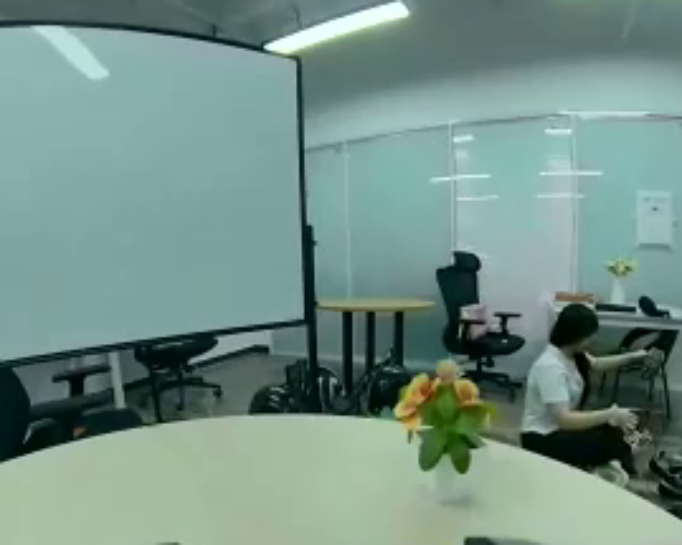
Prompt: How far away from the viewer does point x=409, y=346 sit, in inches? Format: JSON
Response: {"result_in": 148.9}

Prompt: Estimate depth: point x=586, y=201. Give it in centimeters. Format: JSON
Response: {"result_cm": 308.8}

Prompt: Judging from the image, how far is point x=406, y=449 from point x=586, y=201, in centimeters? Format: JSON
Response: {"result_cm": 340.7}

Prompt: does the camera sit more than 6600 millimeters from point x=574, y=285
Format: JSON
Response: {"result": false}

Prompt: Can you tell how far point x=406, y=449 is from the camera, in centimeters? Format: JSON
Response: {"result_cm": 49.9}

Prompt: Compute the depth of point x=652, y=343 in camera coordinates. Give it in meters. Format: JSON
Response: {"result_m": 2.360}

